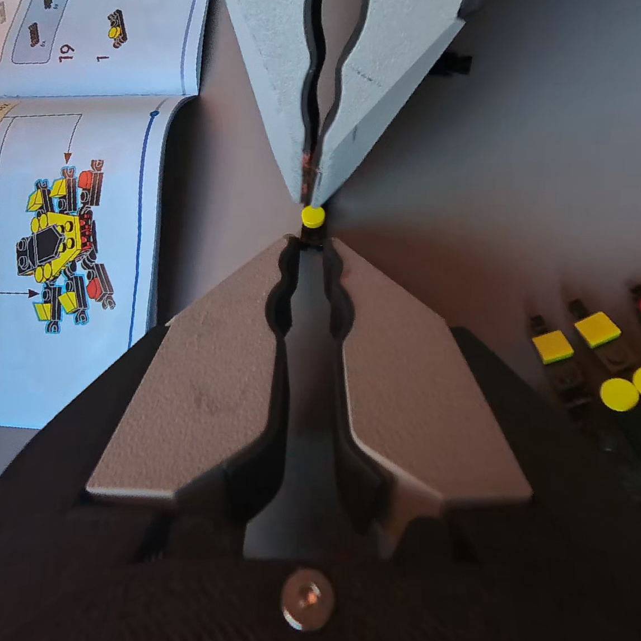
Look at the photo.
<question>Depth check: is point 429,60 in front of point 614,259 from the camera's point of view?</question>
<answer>Yes.</answer>
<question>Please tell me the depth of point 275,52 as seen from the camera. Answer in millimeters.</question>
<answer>The depth of point 275,52 is 107 millimeters.</answer>
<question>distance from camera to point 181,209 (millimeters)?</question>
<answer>Seen from the camera, point 181,209 lies at a depth of 161 millimeters.</answer>
